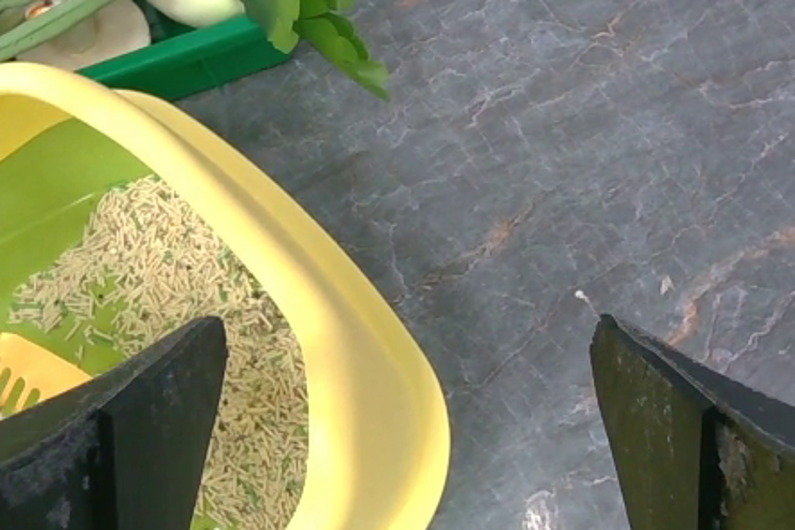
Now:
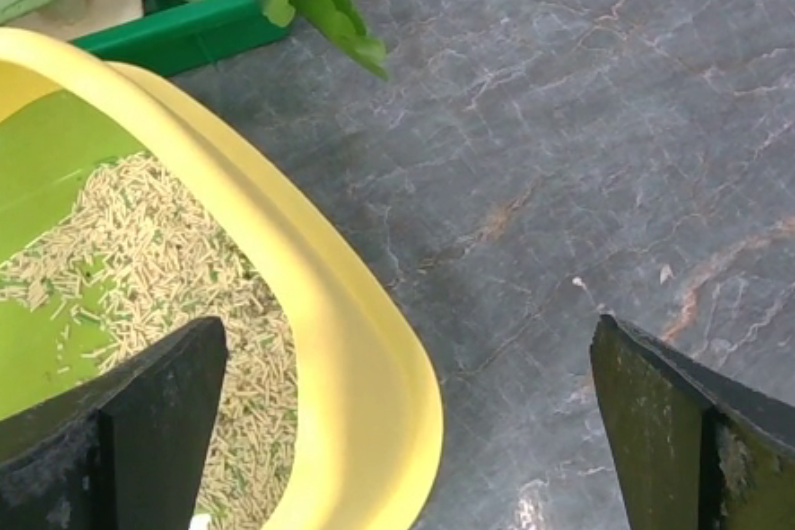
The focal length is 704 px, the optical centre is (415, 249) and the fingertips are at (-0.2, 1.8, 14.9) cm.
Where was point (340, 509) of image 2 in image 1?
[351, 520]
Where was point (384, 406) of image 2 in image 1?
[393, 420]
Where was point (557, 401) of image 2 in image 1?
[562, 412]
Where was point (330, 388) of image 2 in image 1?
[339, 401]
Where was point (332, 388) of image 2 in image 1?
[341, 402]
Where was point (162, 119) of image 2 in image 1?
[169, 143]
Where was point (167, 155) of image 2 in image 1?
[175, 178]
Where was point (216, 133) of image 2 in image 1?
[222, 156]
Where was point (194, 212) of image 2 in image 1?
[203, 233]
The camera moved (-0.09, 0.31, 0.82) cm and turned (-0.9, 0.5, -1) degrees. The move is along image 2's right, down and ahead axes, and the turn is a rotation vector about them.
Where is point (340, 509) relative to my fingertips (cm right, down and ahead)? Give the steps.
Match in image 1: (351, 520)
Lens distortion: small
Corrected for the turn = (351, 520) rotated by (0.9, -0.5, 1) degrees = (341, 506)
Parallax in y = 506 - 509 = -3 px, too small to triangulate
Estimated depth ~ 22.8 cm
Right of the camera = (x - centre x) * depth / focal length = (340 - 415) * 22.8 / 704 = -2.4 cm
Down from the camera = (y - centre y) * depth / focal length = (509 - 249) * 22.8 / 704 = 8.4 cm
From the fingertips = (right, down, depth) - fingertips = (-2.4, 8.4, 22.8) - (-0.2, 1.8, 14.9) = (-2.2, 6.6, 7.9) cm
Would closing now pinch that exact spot? no
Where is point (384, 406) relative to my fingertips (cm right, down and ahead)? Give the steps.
Match in image 1: (393, 420)
Lens distortion: small
Corrected for the turn = (393, 420) rotated by (0.9, -0.5, 1) degrees = (384, 408)
Parallax in y = 408 - 406 = 2 px, too small to triangulate
Estimated depth ~ 25.6 cm
Right of the camera = (x - centre x) * depth / focal length = (384 - 415) * 25.6 / 704 = -1.1 cm
Down from the camera = (y - centre y) * depth / focal length = (406 - 249) * 25.6 / 704 = 5.7 cm
From the fingertips = (right, down, depth) - fingertips = (-1.1, 5.7, 25.6) - (-0.2, 1.8, 14.9) = (-0.9, 3.9, 10.7) cm
Would closing now pinch that exact spot? no
